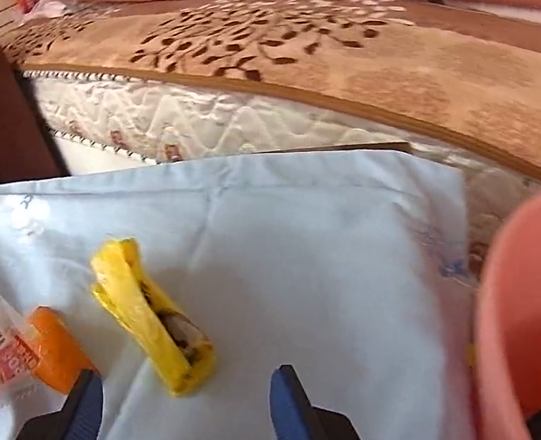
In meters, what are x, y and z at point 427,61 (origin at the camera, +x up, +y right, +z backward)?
(0.160, 0.163, -0.401)

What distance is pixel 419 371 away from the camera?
0.548 ft

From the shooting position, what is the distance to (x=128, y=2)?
86.2 cm

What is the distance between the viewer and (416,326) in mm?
184

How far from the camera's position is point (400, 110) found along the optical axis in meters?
0.382

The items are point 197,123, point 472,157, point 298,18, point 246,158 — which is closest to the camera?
point 246,158

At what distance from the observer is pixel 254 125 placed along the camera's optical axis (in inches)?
20.85

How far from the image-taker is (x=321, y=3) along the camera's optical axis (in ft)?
1.893

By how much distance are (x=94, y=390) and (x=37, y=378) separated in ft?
0.402

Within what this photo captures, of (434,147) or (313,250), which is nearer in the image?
(313,250)

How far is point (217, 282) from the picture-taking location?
232 mm

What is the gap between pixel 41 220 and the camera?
289 mm

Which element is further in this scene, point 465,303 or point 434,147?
point 434,147

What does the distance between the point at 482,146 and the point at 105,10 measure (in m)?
0.855

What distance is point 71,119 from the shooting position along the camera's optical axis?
80.3 centimetres

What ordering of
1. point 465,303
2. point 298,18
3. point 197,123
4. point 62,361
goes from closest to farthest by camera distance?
point 62,361, point 465,303, point 298,18, point 197,123

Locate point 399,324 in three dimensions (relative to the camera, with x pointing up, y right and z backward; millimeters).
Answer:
(-45, 60, -188)

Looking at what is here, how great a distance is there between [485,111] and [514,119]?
28mm

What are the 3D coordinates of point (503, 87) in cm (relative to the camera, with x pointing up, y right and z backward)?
(12.7, 22.2, -35.2)

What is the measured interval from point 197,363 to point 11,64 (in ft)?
3.071

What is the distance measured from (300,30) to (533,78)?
27.9 centimetres

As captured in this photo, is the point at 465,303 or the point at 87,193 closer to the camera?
the point at 465,303

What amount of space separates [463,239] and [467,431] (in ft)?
0.452
